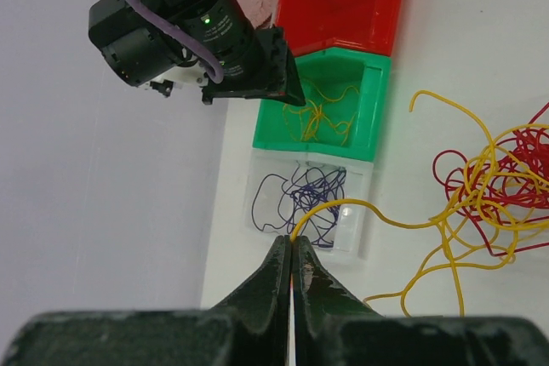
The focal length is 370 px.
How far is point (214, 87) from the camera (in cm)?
39.3
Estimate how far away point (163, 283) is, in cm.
74.1
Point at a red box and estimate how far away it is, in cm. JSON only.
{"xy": [325, 19], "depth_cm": 54.8}
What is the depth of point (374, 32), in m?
0.414
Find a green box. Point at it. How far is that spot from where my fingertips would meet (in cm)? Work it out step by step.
Where the fingertips would meet: at (292, 243), depth ≈ 14.9 cm
Green box: at (338, 68), depth ≈ 45.3 cm
Forward = object depth - fingertip depth = 45.3 - 14.9 = 30.4 cm
Right of the fingertips ≈ 5.2 cm
Down from the fingertips ≈ -17.8 cm
Straight-line distance = √(forward² + right² + down²) = √(30.4² + 5.2² + (-17.8)²) = 35.6 cm
